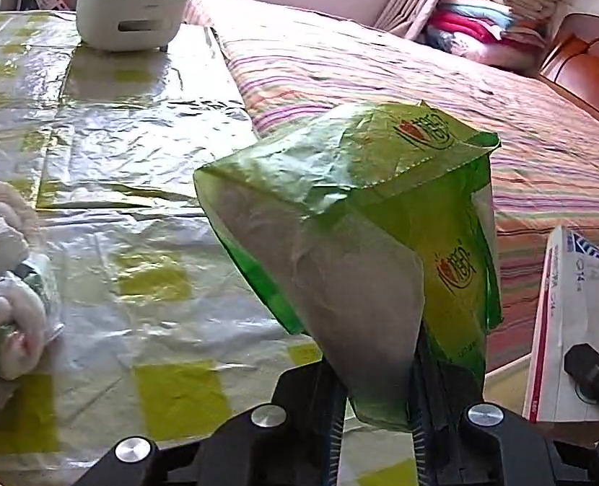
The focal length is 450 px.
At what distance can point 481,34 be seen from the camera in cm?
227.5

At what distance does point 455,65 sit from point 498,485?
5.749 feet

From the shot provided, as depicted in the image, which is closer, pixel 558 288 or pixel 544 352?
pixel 544 352

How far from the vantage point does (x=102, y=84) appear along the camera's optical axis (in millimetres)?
583

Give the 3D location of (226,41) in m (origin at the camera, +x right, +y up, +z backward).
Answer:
(-0.184, 0.460, -0.947)

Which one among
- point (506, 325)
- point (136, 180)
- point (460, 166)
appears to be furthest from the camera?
point (506, 325)

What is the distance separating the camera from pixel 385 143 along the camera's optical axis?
111 mm

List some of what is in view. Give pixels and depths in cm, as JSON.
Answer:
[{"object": "green bag", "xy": [369, 228], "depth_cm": 9.2}, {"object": "table", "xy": [160, 134], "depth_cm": 51.3}]

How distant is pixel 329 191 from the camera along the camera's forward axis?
0.095 meters

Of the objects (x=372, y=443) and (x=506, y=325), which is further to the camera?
(x=506, y=325)

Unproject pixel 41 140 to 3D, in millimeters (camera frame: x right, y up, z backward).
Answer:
(-299, 109, -434)

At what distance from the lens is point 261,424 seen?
0.077 meters

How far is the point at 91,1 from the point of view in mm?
608

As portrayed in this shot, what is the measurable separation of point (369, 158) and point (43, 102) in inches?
22.12

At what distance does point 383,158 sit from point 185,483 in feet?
0.278

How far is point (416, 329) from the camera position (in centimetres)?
9.6

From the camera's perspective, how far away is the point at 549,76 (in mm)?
2163

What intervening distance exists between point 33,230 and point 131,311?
10.1 cm
